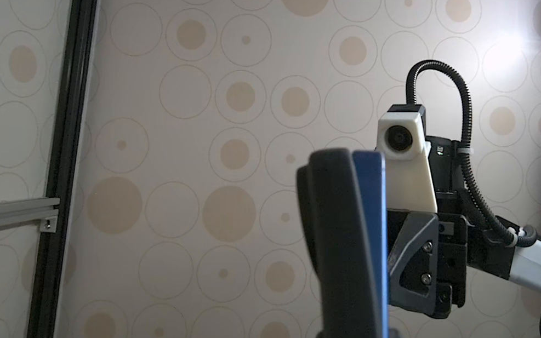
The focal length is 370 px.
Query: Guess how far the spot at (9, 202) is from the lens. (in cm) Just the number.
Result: 71.8
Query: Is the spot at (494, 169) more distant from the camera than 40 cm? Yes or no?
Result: yes
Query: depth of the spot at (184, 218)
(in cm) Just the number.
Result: 80.7
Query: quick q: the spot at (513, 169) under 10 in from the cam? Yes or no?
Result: no
